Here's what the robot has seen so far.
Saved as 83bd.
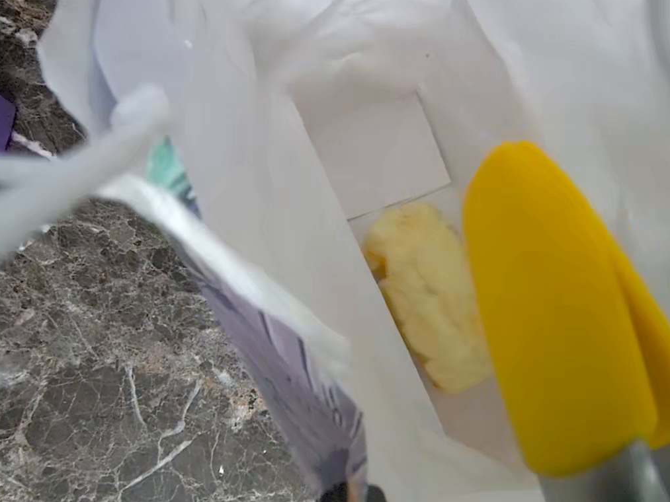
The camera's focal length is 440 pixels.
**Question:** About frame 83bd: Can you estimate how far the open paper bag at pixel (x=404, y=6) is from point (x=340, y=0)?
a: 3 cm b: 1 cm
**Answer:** a

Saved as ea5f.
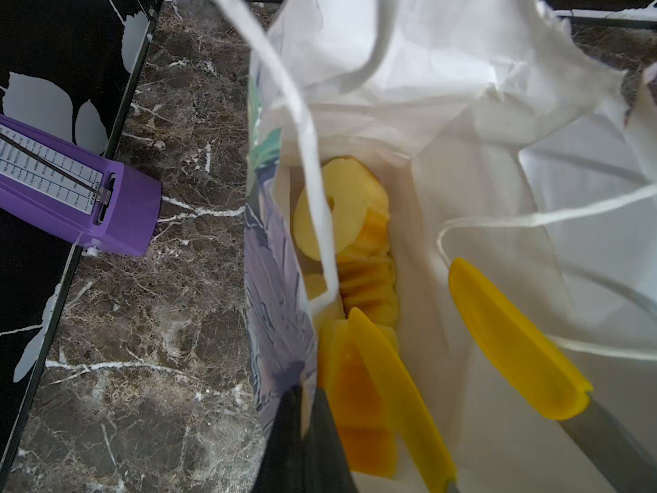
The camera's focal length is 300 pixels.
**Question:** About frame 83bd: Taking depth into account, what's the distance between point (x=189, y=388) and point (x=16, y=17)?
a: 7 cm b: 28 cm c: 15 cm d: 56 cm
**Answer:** b

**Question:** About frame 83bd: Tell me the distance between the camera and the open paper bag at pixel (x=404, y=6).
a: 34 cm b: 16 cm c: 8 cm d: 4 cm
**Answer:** b

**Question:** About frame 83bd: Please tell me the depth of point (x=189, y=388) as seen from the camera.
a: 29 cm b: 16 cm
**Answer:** a

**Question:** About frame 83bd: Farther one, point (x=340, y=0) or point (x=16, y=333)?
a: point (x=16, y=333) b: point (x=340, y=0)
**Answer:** a

